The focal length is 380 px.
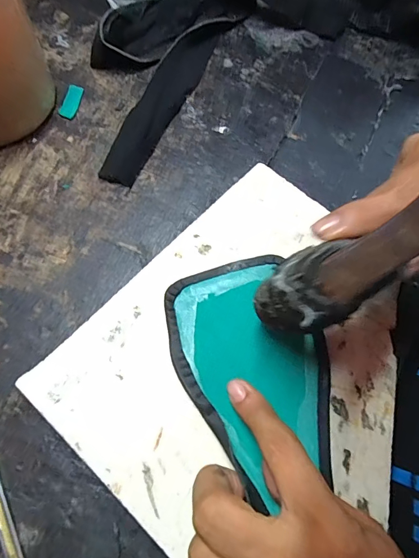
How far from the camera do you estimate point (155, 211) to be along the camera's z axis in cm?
29.1

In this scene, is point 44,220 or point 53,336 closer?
point 53,336

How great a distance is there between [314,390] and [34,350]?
0.587ft

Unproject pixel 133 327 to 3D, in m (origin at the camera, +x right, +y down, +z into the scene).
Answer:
(-0.047, 0.029, 0.234)

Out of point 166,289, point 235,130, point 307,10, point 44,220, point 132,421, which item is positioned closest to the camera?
point 132,421

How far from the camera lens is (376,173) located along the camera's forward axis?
0.305m

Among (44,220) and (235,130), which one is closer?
(44,220)

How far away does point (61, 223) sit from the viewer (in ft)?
0.937

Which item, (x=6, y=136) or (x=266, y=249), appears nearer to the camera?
(x=266, y=249)

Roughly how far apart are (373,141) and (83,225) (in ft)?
0.834

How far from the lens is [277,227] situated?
0.862ft

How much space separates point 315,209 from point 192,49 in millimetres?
211

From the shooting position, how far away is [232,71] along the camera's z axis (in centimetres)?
34.6

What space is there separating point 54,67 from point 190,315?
0.278 m

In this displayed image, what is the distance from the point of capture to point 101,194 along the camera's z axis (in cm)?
29.5

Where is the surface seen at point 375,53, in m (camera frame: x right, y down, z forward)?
(0.167, -0.226, 0.358)

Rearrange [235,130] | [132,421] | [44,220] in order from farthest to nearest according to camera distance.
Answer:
[235,130]
[44,220]
[132,421]

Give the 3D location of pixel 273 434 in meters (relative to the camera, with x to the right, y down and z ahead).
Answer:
(0.032, 0.076, 0.188)

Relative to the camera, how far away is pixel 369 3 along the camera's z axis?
349mm

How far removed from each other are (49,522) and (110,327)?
109mm

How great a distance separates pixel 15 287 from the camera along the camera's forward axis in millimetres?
267

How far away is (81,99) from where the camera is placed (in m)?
0.328

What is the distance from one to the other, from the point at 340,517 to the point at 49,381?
0.164m
